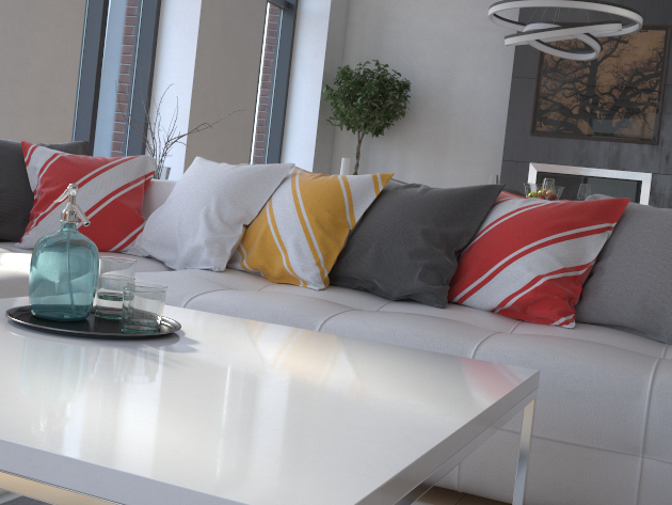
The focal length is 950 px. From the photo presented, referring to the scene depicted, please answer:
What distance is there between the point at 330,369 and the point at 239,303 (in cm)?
102

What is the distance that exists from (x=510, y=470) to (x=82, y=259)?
3.73 ft

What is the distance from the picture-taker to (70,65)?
5.48m

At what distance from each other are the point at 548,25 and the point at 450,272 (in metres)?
3.65

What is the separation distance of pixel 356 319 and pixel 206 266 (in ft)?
2.86

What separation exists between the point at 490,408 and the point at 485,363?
413mm

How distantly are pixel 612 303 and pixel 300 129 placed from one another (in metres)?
6.36

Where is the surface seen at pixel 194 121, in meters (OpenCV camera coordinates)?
(-1.03, -0.96, 6.84)

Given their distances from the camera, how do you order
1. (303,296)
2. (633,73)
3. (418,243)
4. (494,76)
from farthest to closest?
(494,76), (633,73), (418,243), (303,296)

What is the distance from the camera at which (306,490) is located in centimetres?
96

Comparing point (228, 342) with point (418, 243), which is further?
point (418, 243)

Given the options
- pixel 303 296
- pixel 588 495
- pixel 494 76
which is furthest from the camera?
pixel 494 76

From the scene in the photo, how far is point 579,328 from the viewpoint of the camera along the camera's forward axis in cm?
276

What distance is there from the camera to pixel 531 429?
6.13ft

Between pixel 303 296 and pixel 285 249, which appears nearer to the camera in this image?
pixel 303 296

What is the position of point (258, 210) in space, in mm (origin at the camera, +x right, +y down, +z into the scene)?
(-272, -147, 3318)

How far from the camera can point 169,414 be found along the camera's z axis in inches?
47.1

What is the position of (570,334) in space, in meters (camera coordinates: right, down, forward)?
(0.66, 0.23, 2.68)

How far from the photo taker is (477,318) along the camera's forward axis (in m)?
2.81

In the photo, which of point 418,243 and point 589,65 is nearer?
point 418,243

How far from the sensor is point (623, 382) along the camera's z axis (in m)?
2.20

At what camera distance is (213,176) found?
3.39 m

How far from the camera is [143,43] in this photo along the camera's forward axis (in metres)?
6.84
